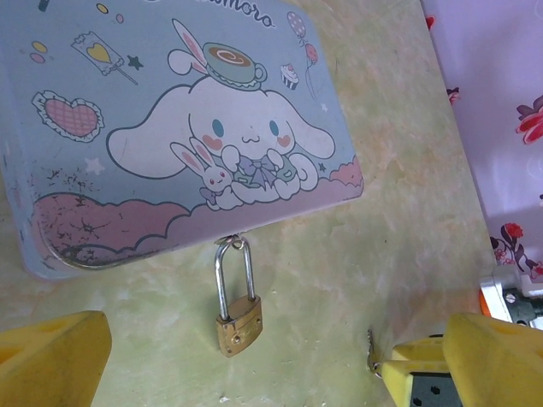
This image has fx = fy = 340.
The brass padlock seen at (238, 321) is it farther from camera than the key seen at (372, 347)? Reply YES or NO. NO
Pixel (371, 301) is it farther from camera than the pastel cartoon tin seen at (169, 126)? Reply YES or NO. YES
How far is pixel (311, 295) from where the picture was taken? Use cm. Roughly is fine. approximately 26 cm
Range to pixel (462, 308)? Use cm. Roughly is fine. approximately 43 cm
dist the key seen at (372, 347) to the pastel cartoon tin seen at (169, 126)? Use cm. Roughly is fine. approximately 26 cm
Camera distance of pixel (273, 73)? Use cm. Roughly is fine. approximately 18 cm
